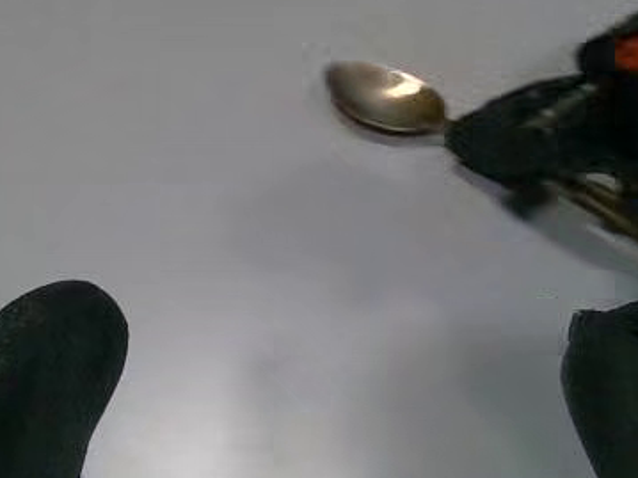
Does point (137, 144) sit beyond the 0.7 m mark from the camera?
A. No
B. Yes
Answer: A.
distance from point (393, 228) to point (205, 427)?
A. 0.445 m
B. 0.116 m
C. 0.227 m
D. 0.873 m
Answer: B.
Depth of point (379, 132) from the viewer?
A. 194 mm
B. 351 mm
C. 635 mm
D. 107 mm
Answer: B.
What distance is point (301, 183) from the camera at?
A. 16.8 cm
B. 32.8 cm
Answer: B.
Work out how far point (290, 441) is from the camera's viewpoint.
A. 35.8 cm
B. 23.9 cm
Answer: B.
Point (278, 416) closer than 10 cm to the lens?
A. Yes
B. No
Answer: B.
